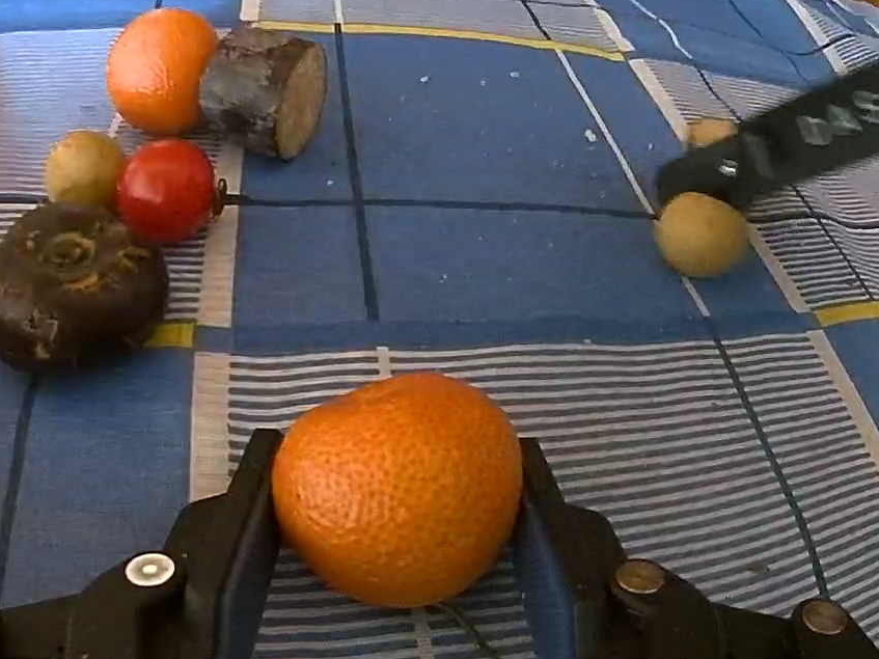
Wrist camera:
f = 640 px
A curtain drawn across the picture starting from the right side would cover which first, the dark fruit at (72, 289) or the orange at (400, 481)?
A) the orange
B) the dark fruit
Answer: A
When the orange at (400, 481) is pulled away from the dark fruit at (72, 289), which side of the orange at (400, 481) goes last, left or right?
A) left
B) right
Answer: A
